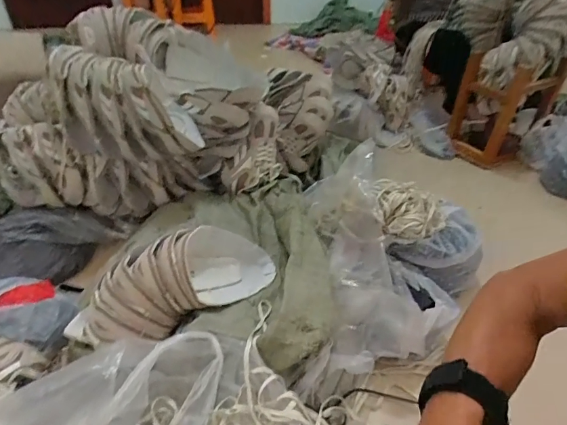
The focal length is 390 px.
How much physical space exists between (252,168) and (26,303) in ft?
1.955

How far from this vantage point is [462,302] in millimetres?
918

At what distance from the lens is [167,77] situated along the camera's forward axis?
1074 millimetres

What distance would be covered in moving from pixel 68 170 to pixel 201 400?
0.677 metres

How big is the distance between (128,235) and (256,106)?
496 mm

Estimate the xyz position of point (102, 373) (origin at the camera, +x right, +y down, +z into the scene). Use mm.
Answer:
(-273, 244, 587)

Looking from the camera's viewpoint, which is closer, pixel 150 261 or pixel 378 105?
pixel 150 261

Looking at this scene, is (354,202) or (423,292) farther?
(354,202)

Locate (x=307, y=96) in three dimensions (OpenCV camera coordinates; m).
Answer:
(0.076, -0.375, 1.252)

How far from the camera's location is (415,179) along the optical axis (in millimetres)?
1614

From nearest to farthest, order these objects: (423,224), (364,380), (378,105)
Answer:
(364,380)
(423,224)
(378,105)

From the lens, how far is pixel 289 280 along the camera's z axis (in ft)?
2.475

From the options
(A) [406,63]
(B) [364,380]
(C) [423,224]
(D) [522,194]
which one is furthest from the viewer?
(A) [406,63]

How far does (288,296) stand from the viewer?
28.37 inches

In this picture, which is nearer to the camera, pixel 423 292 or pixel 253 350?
pixel 253 350

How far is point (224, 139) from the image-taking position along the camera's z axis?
3.295 feet

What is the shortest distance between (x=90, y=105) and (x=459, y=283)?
3.142ft

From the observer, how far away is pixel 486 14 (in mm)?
1758

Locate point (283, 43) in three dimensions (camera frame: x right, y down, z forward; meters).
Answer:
(0.000, -1.189, 2.731)

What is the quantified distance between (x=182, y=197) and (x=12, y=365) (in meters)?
0.531

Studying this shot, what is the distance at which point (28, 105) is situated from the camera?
1085mm

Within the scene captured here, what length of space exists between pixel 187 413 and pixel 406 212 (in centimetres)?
59.2

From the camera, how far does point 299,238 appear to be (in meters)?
0.857
